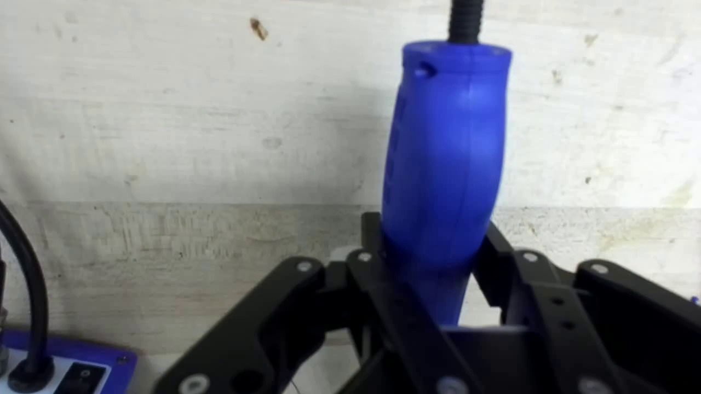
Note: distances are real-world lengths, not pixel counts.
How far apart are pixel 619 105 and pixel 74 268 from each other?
0.287m

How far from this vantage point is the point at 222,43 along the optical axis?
168 mm

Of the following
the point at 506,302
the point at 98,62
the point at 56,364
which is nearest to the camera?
the point at 506,302

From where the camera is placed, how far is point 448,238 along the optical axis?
132 millimetres

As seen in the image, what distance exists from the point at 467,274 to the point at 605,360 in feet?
0.229

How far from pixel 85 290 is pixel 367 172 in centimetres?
15.4

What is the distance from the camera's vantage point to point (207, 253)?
206mm

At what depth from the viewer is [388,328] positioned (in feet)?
0.286

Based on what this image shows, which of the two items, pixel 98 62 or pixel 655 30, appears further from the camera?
pixel 655 30

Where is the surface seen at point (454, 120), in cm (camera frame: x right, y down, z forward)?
(2.9, -2.2, 11.4)

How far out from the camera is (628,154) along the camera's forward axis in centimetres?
22.1

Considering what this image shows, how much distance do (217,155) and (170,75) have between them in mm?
39

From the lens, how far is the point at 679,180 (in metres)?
0.234

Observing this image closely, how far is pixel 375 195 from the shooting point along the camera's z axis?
20.7cm

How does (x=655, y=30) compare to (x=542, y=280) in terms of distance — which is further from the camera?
(x=655, y=30)

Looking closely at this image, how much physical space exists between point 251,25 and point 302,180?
7.2cm

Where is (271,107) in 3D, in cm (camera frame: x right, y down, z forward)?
(-3.7, -4.1, 18.2)

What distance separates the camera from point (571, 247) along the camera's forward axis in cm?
24.1

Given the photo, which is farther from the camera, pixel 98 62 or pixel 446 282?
pixel 98 62

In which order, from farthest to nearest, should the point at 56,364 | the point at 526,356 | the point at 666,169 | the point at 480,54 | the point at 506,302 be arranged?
the point at 666,169 > the point at 56,364 > the point at 506,302 > the point at 480,54 > the point at 526,356

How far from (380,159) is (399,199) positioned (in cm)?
7.0

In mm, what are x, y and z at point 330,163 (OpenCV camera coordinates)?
(-11, -17, 197)

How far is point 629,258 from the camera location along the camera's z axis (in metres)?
0.252
